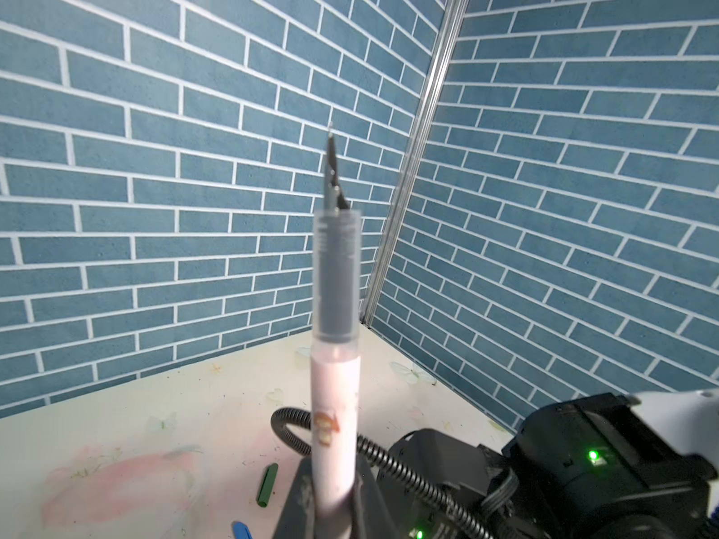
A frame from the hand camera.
The 3D distance between the surface at (1, 494) and the surface at (164, 459) comes to seventeen centimetres.
Comparing how far the surface at (1, 494) and the surface at (46, 390) are from the camera, the farther is the surface at (46, 390).
The surface at (164, 459) lies at roughly thirty-nine centimetres from the camera.
The photo places the surface at (13, 201) at a depth of thirty-three centimetres.
Measured from the camera, the surface at (355, 511) is seven centimetres away.
From the viewpoint of this photo, the surface at (592, 232) is sixty-two centimetres away.
